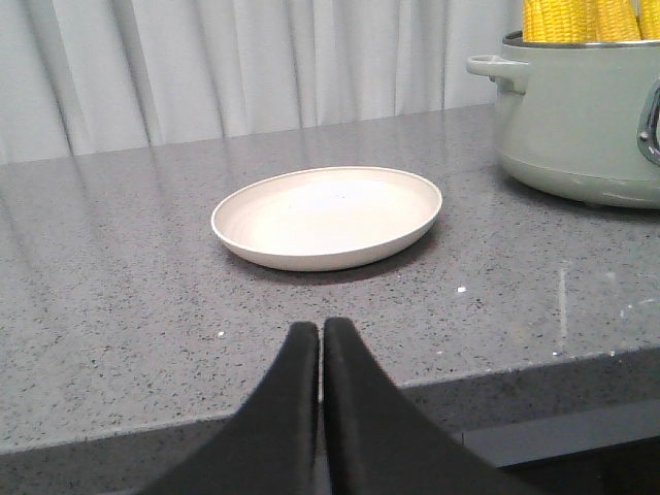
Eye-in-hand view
camera-to-pixel (523, 109) distance: 43.2cm.
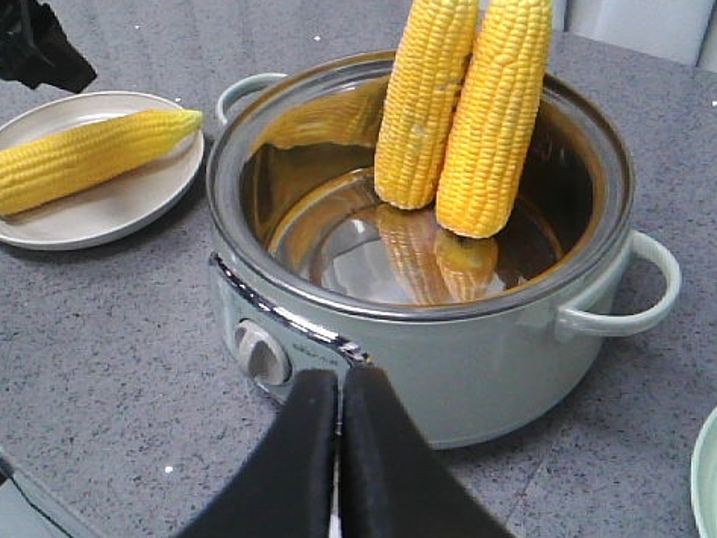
camera-to-pixel (335, 352) distance: 36.1cm.
